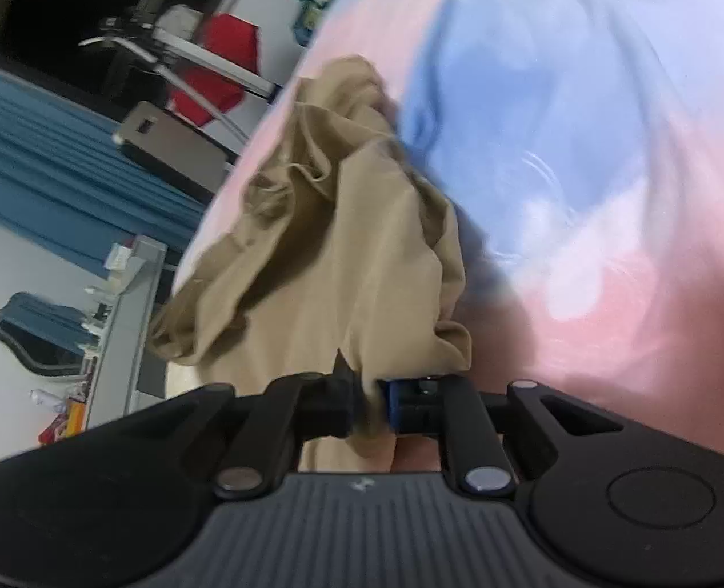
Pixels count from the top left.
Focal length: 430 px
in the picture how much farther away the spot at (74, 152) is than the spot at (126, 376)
about 275 millimetres

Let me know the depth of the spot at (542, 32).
about 189 millimetres

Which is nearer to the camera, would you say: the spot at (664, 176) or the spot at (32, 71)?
the spot at (664, 176)

